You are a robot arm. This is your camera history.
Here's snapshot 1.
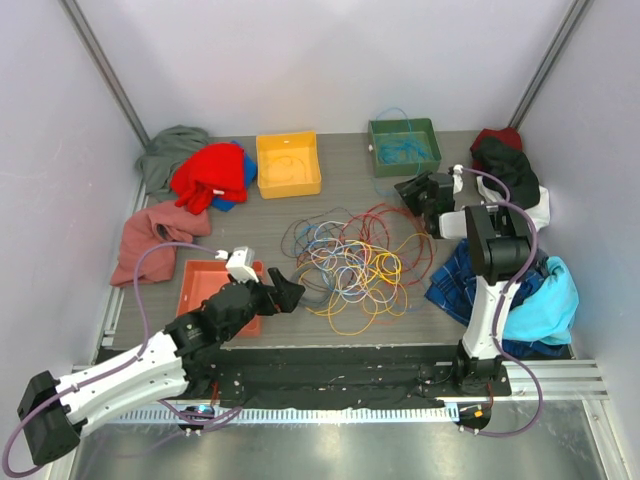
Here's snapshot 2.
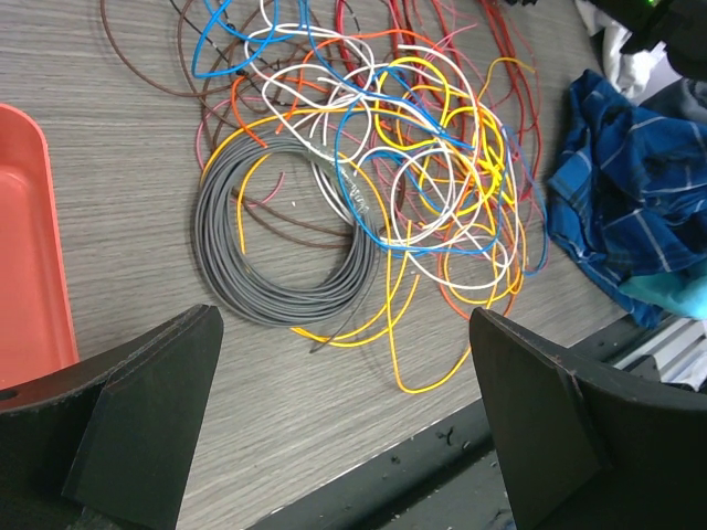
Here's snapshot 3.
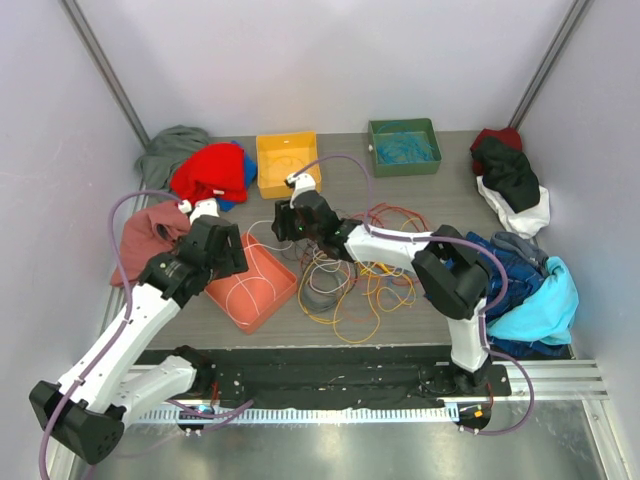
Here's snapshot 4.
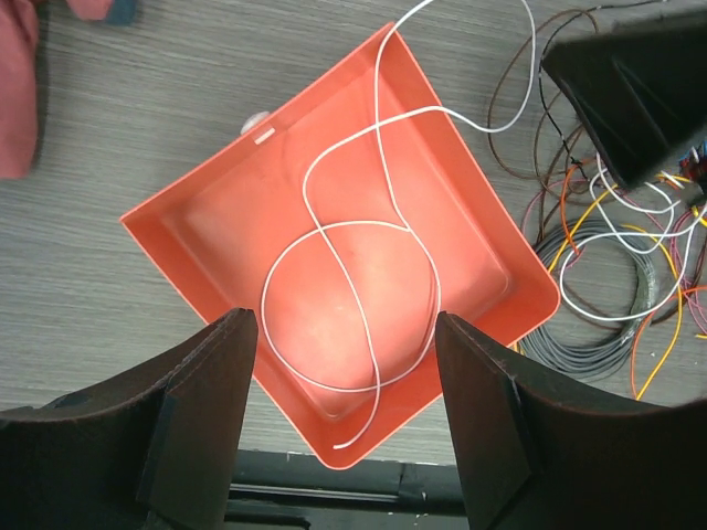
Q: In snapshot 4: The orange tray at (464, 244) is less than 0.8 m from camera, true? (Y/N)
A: Y
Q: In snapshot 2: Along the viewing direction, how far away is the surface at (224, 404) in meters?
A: That's 0.233 m.
